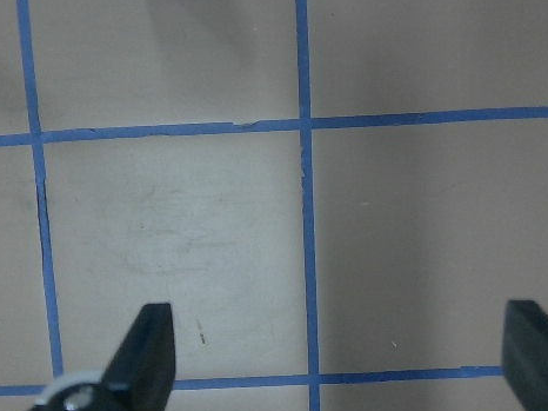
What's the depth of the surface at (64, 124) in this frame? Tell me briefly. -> Looks like 49 centimetres.
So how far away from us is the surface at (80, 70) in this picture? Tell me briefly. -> Around 48 centimetres.
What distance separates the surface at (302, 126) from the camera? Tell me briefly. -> The camera is 48 centimetres from the surface at (302, 126).
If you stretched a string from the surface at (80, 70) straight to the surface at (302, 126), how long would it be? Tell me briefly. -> It's about 20 centimetres.
